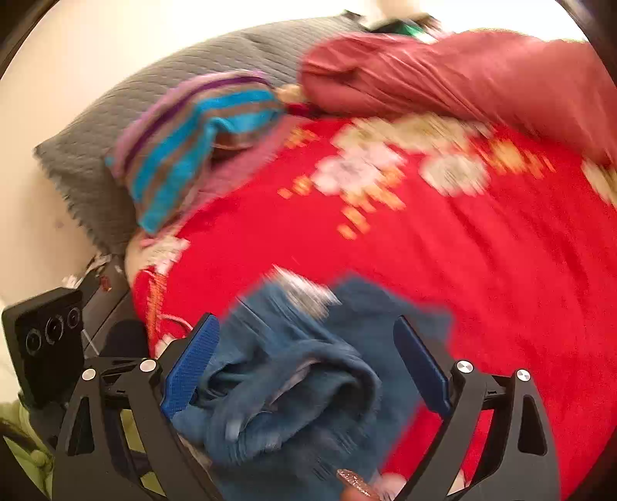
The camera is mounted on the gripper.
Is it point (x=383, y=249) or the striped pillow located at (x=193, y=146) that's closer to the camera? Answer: Point (x=383, y=249).
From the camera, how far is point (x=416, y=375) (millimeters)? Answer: Around 80 mm.
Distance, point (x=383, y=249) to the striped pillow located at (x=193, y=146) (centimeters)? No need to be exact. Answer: Around 55 cm.
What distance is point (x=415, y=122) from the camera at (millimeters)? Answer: Around 417 mm.
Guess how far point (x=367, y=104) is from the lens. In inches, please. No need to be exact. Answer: Around 22 in.
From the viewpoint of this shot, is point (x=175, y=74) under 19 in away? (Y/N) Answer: N.
